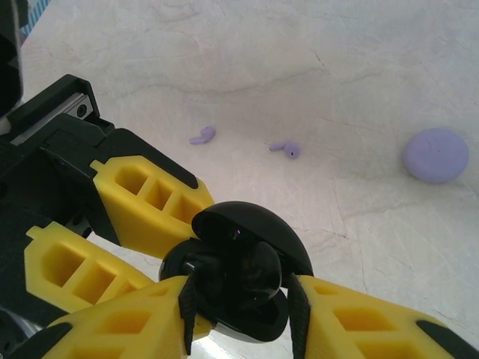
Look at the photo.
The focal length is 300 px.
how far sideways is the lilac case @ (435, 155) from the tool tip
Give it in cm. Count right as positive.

17.2

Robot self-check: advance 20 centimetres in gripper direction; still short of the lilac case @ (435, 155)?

No.

